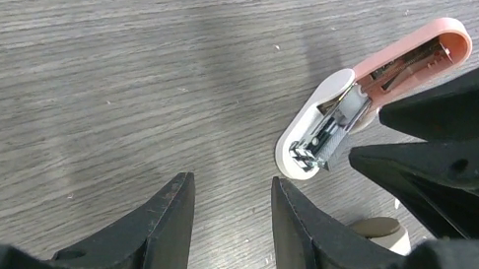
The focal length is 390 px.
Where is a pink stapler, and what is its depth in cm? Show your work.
Position in the image: (349, 98)
Edge pixels: (277, 163), (457, 21)
Size in the image = √((457 − 277)² + (163 − 21)²) = 229 px
True size ≈ 11.1 cm
Depth = focal length × true size / size in the image = 390 × 11.1 / 229 = 18.9 cm
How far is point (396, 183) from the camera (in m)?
0.174
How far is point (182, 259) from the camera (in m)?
0.119
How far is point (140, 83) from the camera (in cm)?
17.5
